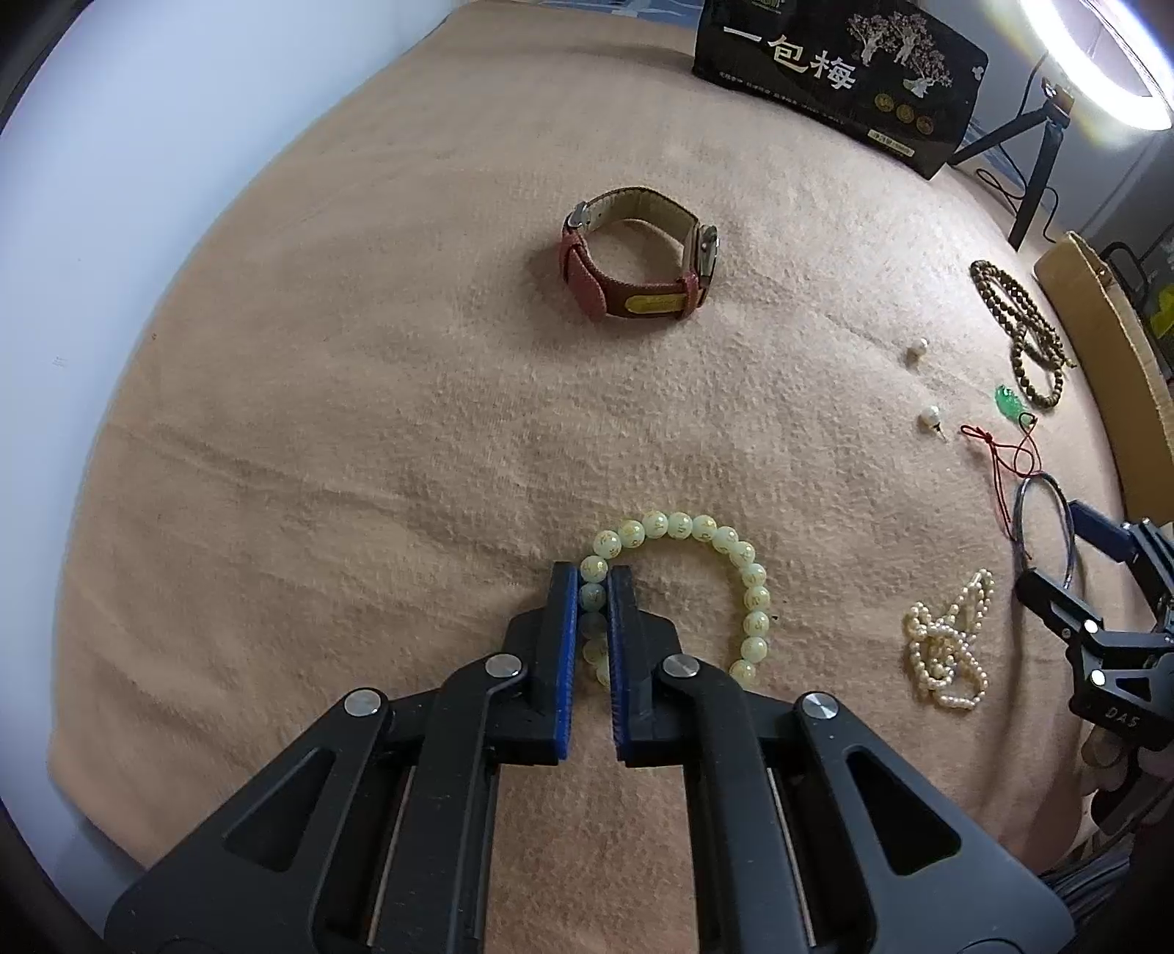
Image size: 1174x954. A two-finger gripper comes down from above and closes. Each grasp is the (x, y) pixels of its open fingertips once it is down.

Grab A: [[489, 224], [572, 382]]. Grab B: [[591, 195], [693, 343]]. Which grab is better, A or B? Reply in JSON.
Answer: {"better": "B", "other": "misses"}

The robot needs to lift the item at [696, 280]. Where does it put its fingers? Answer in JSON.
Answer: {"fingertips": [[535, 240], [732, 285]]}

